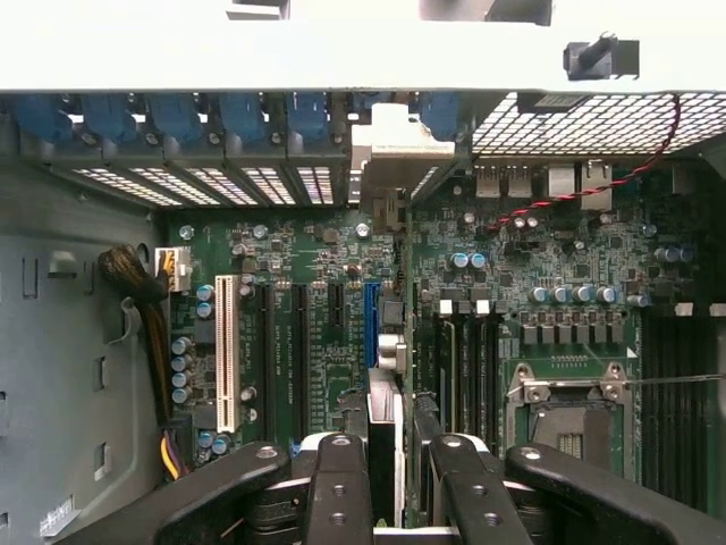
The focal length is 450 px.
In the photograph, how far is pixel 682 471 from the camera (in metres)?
0.263

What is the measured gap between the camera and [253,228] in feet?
0.839

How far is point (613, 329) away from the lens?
0.845 feet

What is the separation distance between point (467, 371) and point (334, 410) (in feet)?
0.263

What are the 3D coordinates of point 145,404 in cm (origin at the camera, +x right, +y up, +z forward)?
(-11.6, -6.8, 23.8)

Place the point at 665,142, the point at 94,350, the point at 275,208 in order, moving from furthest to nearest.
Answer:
the point at 275,208 > the point at 94,350 > the point at 665,142

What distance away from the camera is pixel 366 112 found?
0.147 m

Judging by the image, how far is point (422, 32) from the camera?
0.108 metres

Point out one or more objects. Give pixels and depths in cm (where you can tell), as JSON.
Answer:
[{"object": "CPU socket", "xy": [566, 409], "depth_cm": 25.9}, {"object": "gpu", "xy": [386, 403]}]

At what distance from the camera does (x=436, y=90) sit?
111mm

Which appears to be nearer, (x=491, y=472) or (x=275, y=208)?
(x=491, y=472)

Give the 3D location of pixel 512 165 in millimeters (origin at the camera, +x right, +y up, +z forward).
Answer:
(81, 61, 240)

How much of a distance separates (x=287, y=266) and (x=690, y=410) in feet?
0.835

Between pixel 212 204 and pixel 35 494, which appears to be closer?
pixel 35 494

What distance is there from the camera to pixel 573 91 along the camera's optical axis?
112mm

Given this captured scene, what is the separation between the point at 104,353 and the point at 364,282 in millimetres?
135

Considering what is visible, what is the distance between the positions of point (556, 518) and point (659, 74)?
0.110 m

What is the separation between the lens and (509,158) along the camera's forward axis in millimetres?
229
